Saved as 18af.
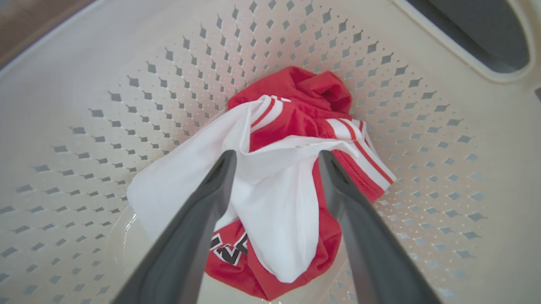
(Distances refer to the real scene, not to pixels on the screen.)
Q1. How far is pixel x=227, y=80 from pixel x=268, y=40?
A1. 4.8 centimeters

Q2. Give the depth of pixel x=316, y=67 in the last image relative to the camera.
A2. 17.8 centimeters

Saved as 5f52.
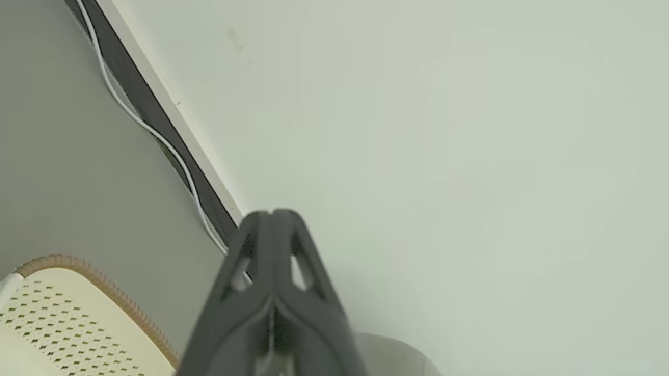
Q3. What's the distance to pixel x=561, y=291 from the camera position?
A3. 79.6 centimeters

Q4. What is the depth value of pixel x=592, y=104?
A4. 62.3 centimeters

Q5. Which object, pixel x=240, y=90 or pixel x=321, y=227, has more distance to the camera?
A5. pixel x=321, y=227

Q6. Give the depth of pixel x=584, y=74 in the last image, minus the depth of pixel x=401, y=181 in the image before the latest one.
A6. 43.8 centimeters

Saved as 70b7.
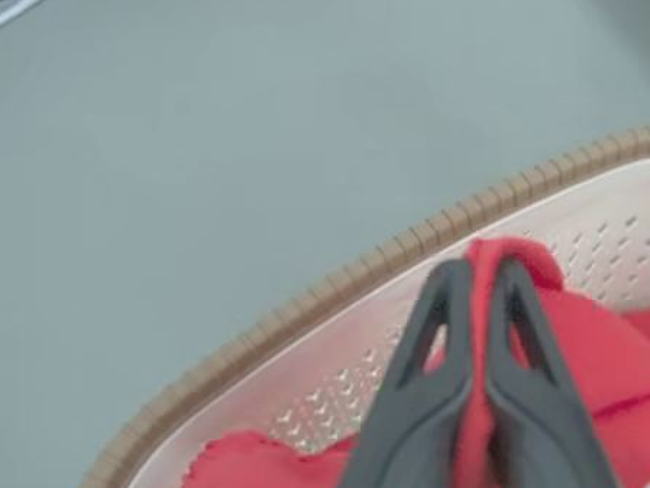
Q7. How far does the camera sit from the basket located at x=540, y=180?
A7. 21.9 centimeters

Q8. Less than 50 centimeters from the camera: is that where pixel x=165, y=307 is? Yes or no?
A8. yes

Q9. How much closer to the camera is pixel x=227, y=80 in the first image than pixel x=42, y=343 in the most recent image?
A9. 16.2 centimeters

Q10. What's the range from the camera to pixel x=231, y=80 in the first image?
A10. 18.2 centimeters

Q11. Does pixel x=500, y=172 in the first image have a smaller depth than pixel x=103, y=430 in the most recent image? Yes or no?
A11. yes

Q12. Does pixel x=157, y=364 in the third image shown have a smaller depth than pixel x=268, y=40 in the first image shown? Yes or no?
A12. no

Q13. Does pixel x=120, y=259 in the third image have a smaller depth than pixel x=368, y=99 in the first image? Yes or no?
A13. no

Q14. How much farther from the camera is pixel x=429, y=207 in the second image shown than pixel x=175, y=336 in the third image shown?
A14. 39.8 centimeters

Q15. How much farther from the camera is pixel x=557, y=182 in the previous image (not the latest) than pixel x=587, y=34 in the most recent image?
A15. 27.1 centimeters

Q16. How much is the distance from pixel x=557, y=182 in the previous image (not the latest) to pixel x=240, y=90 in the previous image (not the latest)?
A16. 41.8 centimeters

